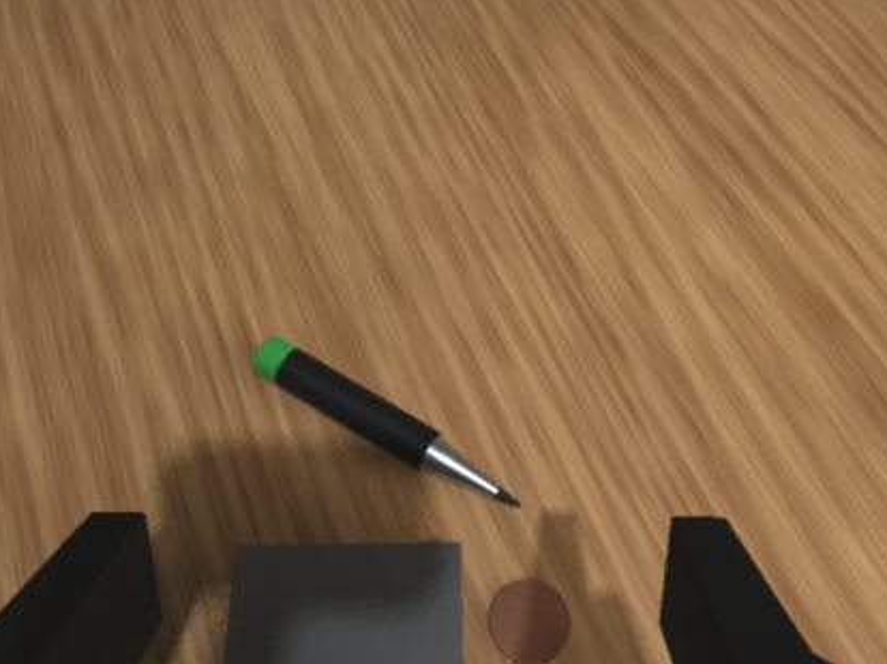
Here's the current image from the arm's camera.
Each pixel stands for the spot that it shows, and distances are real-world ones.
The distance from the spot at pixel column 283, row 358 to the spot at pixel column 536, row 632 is 101 millimetres.
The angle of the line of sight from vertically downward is 27 degrees.
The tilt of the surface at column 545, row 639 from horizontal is 0 degrees.
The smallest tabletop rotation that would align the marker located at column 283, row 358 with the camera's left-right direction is 32 degrees.
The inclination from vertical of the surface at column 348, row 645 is 90 degrees.
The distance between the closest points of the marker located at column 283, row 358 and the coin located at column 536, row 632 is 18 millimetres.
